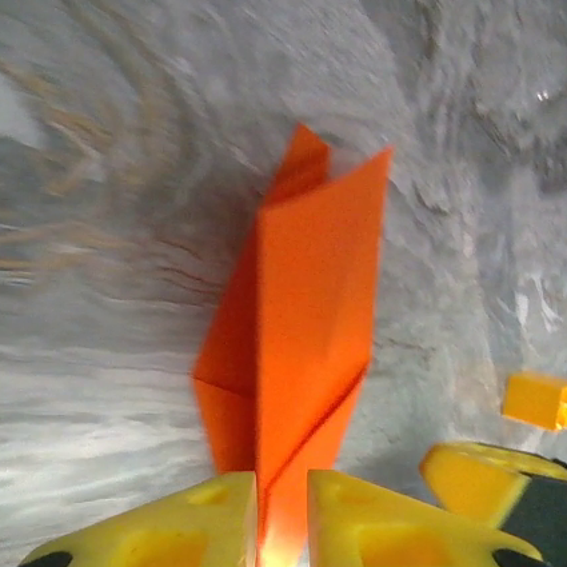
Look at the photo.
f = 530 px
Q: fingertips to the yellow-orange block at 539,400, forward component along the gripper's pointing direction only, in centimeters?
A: About 23.7 cm along the axis.
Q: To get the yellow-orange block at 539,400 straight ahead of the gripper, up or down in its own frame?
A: It's down in the gripper's frame.
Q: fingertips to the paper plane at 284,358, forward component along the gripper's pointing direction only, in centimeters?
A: About 8.1 cm along the axis.
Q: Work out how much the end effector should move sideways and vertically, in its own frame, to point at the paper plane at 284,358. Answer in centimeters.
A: The gripper should go 0.2 cm to the right and 2.0 cm down.
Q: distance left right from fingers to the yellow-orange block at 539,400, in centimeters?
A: That's 18.6 cm to the right.
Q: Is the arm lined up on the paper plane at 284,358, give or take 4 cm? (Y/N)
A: Y
